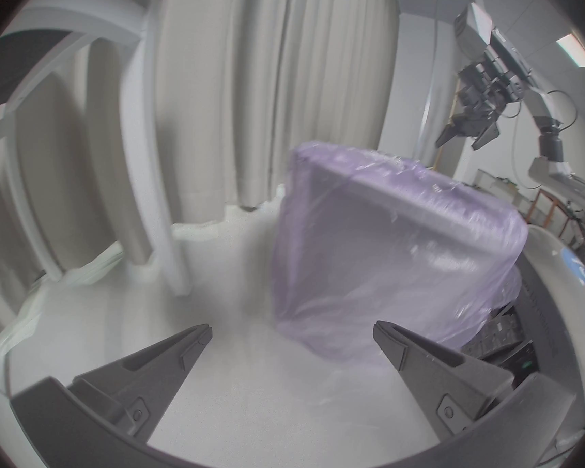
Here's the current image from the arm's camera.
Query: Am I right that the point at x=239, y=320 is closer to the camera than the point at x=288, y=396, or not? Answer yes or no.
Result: no
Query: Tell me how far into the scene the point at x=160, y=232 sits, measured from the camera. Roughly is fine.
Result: It's about 19 centimetres away.
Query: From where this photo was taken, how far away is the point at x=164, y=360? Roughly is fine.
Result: Roughly 5 centimetres.
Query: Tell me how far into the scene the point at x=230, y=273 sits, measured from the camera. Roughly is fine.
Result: Looks like 33 centimetres.
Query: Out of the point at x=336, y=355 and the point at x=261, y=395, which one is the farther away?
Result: My answer is the point at x=336, y=355.
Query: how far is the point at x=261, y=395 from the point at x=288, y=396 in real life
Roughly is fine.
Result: approx 3 centimetres
